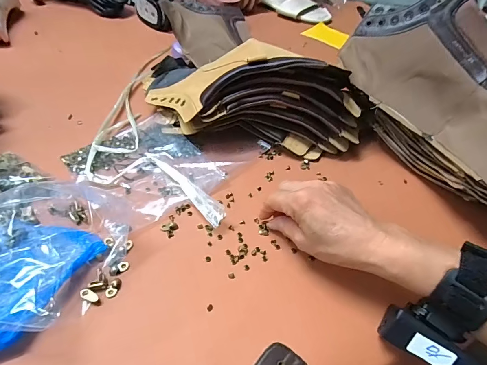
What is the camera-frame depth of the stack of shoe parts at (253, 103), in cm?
44.1
